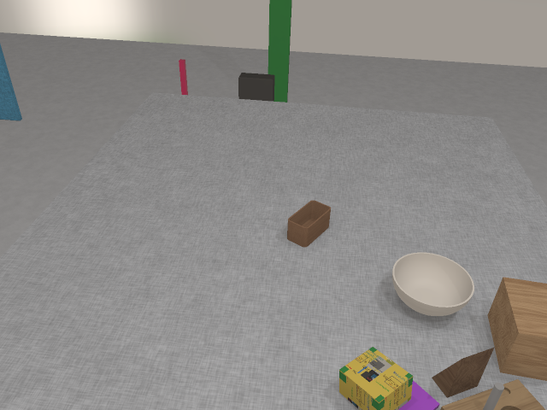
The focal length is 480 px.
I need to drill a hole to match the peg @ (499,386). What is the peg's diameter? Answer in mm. 12
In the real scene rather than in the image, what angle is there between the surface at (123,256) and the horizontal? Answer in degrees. 0
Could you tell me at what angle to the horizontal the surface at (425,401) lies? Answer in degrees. 0
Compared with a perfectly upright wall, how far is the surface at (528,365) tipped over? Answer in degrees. 0
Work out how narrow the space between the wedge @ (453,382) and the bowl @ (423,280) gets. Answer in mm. 89
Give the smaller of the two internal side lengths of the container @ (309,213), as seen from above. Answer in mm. 47
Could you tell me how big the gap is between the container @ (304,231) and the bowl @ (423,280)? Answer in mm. 190
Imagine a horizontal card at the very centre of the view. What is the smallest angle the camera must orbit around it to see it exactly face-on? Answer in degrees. 56
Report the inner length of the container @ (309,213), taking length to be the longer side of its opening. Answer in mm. 95
